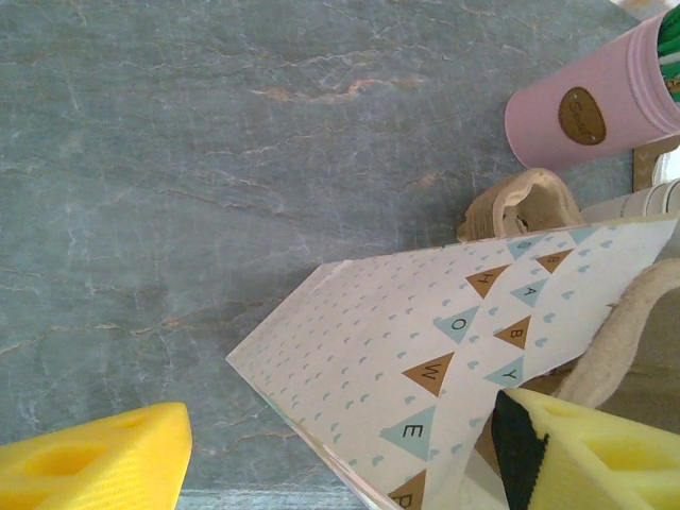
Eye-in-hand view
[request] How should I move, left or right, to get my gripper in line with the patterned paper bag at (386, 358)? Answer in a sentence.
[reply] Horizontally, the patterned paper bag at (386, 358) is offset from the gripper to the right.
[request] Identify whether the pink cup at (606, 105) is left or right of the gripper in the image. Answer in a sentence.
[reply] The pink cup at (606, 105) lies to the gripper's right.
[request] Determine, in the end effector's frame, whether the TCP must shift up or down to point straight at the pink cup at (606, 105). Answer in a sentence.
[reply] For pointing at the pink cup at (606, 105), the required vertical shift in the gripper's frame is up.
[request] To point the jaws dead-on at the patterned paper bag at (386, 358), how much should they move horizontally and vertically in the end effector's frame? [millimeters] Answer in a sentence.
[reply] To line the gripper up with the patterned paper bag at (386, 358) in its own frame, it should move 17 millimeters right and 27 millimeters down.
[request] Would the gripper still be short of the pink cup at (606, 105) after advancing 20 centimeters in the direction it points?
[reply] yes
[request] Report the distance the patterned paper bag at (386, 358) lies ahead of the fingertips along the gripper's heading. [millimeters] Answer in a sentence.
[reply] Along the tool axis, the patterned paper bag at (386, 358) sits beyond the tool tip by 50 millimeters.
